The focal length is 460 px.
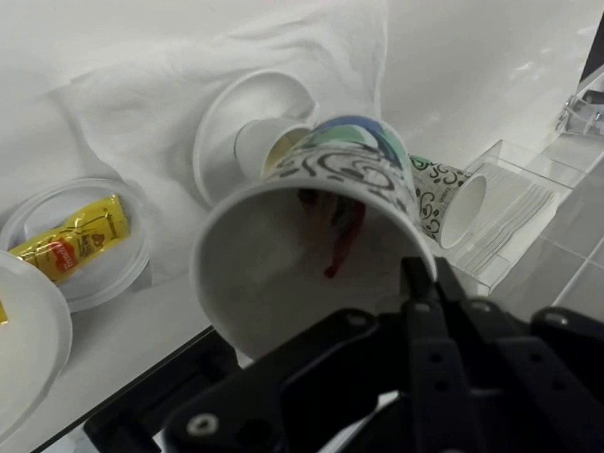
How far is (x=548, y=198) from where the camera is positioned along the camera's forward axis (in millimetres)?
673

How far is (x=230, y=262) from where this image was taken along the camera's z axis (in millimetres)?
185

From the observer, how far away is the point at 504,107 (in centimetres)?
70.4

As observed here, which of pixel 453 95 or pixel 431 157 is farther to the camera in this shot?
pixel 431 157

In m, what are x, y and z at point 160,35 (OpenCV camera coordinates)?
(-0.085, -0.115, 0.289)

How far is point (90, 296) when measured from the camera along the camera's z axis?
0.330 metres

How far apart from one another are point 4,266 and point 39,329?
0.193 feet

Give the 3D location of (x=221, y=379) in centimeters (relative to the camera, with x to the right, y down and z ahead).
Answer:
(-7.4, 14.2, 43.6)

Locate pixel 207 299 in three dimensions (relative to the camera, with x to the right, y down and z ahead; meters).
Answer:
(-0.034, 0.027, 0.173)

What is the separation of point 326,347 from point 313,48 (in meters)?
0.316

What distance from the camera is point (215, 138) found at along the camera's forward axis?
13.34 inches

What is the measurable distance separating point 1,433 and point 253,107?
259mm

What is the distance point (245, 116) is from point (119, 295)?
0.535 ft

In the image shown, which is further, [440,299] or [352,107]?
[352,107]

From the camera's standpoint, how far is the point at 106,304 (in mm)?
354

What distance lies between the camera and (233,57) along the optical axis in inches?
12.89

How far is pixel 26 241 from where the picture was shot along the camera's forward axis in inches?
11.34

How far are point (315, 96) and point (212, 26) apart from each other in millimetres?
113

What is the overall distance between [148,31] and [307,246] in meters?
0.168

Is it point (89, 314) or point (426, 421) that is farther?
point (89, 314)

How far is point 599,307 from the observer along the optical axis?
677 millimetres

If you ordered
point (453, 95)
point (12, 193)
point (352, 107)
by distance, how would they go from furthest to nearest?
point (453, 95) → point (352, 107) → point (12, 193)

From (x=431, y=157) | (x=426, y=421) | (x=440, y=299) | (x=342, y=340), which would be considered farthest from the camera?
(x=431, y=157)
